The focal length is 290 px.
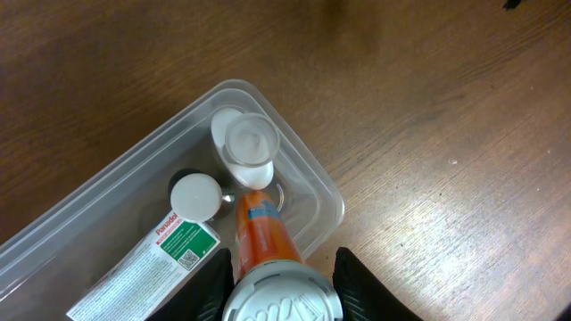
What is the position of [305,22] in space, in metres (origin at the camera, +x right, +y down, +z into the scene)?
(0.021, -0.154, 0.321)

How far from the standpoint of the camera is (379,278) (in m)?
0.324

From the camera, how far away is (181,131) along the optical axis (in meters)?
0.198

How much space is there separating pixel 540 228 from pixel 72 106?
562mm

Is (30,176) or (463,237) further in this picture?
(463,237)

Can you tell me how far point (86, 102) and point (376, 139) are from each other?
299mm

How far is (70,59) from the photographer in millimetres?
268

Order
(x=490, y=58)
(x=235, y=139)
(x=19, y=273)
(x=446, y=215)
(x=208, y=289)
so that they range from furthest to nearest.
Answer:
1. (x=490, y=58)
2. (x=446, y=215)
3. (x=19, y=273)
4. (x=235, y=139)
5. (x=208, y=289)

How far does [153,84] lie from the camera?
28.3 centimetres

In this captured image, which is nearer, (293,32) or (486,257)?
(293,32)

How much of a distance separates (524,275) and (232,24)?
46.9cm

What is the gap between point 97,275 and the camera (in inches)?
10.34

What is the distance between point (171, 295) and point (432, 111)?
34.7cm

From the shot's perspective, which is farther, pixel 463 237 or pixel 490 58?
pixel 490 58

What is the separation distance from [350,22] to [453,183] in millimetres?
229

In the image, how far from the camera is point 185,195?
0.173m

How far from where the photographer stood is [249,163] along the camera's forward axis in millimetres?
156

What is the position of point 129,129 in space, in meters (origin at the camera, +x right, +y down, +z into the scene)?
(-0.150, -0.030, 0.275)

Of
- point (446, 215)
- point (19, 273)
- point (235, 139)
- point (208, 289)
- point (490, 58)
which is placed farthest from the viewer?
point (490, 58)

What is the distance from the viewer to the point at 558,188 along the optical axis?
1.274 feet

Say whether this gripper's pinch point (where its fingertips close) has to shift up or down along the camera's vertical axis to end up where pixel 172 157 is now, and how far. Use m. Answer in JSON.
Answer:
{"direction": "up", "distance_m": 0.038}

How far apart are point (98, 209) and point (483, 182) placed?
0.432 metres

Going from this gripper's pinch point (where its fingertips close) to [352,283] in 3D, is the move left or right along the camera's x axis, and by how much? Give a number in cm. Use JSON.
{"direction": "right", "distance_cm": 1.7}

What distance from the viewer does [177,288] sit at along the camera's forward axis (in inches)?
10.34

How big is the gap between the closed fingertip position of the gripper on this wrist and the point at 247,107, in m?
0.133

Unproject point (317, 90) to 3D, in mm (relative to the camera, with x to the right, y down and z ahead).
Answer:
(34, -78, 319)

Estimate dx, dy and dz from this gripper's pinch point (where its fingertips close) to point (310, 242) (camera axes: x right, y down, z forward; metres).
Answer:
(0.020, 0.028, 0.126)
